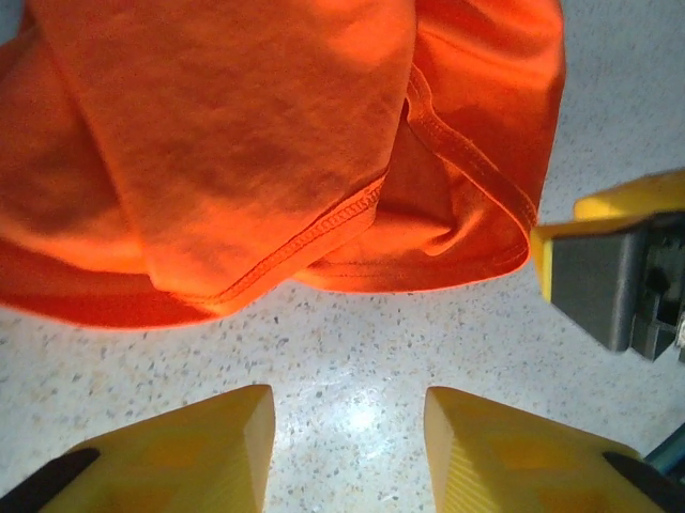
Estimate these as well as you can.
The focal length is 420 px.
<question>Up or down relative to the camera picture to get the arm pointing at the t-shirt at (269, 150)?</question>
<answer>Up, toward the t-shirt at (269, 150).</answer>
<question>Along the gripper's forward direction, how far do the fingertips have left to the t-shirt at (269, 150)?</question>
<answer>Close to 0.112 meters.</answer>
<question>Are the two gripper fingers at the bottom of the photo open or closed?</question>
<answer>The gripper is open, with a clear gap between its two fingers.</answer>
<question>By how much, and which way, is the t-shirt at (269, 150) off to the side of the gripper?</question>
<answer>0.035 meters left.</answer>
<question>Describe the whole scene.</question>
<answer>A piece of orange fabric, which looks like a shirt, lies loosely folded on a pale speckled surface. Two yellow gripper fingers reach in from the bottom edge, and another yellow and dark grey gripper-like part at the right touches or nearly touches the fabric's edge. A bright spot of light reflects off the surface near the bottom.</answer>
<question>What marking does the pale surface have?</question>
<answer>Small dark and brownish speckles</answer>
